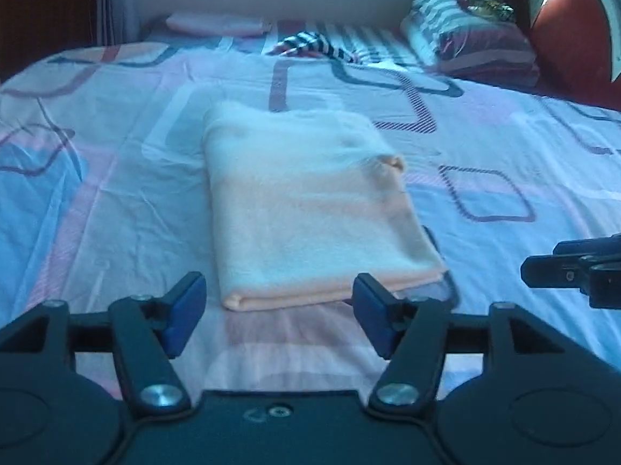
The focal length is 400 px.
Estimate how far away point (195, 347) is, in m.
0.26
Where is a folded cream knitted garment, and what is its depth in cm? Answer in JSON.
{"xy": [307, 206], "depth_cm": 36.0}
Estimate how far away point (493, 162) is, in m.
0.51
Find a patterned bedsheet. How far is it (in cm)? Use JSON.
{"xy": [22, 198], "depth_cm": 36.4}
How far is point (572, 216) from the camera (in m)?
0.42
